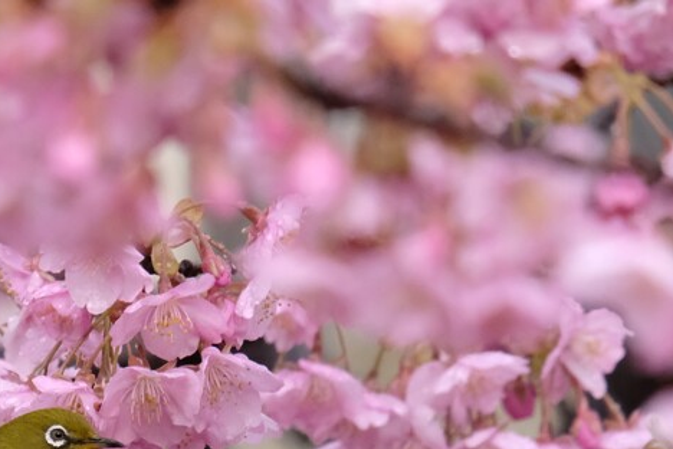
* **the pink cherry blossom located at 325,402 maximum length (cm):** 3
